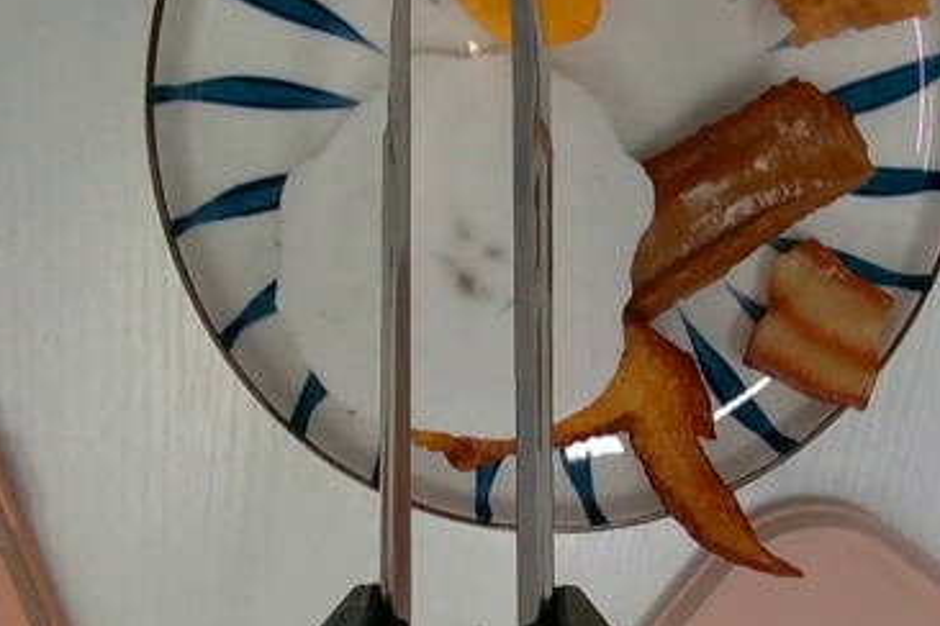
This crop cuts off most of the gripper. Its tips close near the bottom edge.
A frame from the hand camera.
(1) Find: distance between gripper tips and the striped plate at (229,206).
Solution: ~141mm
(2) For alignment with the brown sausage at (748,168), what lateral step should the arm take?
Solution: 67mm right
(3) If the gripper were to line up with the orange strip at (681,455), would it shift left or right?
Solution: Right
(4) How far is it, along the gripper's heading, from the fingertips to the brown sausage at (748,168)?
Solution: ~130mm
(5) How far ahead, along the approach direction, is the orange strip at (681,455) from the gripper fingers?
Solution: ~86mm
